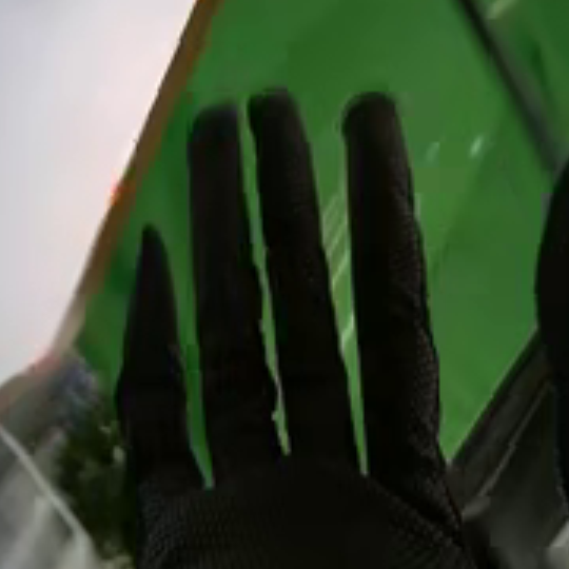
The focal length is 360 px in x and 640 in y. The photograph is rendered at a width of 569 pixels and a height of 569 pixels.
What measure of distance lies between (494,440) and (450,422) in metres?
1.608

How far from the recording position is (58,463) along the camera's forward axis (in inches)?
99.64

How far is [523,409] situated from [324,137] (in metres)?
2.287

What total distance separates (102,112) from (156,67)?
67 millimetres

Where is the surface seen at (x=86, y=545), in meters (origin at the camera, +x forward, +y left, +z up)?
(2.450, 1.357, -1.009)

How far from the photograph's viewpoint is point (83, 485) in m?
2.530

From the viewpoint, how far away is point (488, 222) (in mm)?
1277

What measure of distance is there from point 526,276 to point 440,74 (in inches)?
20.57

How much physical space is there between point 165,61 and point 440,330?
4.023 feet

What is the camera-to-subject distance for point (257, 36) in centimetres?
116.9

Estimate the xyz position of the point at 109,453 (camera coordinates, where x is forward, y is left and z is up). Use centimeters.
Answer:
(252.6, 123.9, -67.3)

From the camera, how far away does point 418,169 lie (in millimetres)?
1260

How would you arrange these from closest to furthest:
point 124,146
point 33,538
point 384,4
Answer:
point 124,146 → point 384,4 → point 33,538

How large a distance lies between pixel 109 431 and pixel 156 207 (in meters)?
1.669

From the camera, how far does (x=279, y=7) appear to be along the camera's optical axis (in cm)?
116.3

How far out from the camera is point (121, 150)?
0.363m

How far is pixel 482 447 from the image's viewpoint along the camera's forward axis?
2.631m

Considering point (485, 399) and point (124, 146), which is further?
point (485, 399)

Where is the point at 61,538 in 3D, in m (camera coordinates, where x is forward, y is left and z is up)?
(2.373, 1.483, -0.953)

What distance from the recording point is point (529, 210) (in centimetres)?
125.3

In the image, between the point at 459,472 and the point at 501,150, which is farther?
the point at 459,472

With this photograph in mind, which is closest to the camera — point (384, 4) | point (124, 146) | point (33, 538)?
point (124, 146)
